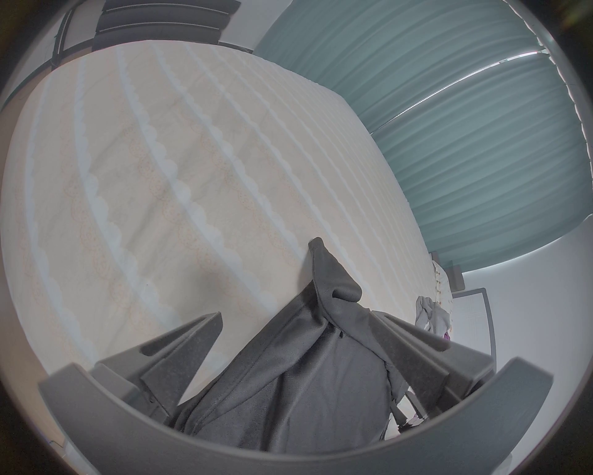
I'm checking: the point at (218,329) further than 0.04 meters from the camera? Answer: Yes
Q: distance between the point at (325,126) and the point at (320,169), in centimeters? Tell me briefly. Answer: The real-world distance between the point at (325,126) and the point at (320,169) is approximately 21.6 centimeters.
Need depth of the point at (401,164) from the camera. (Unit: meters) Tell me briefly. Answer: Along the camera's viewing axis, the point at (401,164) is 1.150 meters out.
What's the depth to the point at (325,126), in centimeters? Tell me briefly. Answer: In this image, the depth of the point at (325,126) is roughly 40.5 centimeters.
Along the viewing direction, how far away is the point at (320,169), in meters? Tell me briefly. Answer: Seen from the camera, the point at (320,169) lies at a depth of 0.301 meters.
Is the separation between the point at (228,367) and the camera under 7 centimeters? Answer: No
